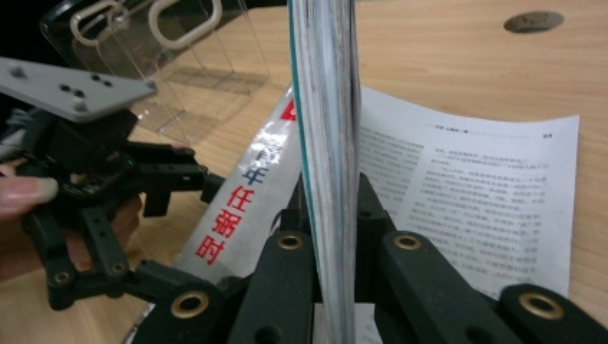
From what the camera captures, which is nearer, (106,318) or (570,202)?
(570,202)

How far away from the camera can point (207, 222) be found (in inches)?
8.75

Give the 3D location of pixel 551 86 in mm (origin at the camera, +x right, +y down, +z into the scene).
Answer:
(195, -67, 243)

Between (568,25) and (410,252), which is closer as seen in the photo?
(410,252)

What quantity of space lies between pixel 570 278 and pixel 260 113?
0.292m

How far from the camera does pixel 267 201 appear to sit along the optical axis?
21.4 centimetres

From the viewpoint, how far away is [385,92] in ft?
1.007

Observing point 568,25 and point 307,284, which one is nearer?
point 307,284

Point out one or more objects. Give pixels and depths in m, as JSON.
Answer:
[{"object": "white printed sheet", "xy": [486, 199], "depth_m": 0.192}]

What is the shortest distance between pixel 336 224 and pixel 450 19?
398mm

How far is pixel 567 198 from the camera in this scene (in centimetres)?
17.8

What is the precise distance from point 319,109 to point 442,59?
30.4 centimetres

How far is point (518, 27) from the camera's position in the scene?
315 millimetres

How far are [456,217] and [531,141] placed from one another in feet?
0.271

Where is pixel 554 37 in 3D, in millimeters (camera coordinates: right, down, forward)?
(232, -124, 286)

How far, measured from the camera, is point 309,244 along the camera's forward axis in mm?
74

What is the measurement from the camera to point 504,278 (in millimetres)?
159

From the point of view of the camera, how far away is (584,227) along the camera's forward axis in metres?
0.164
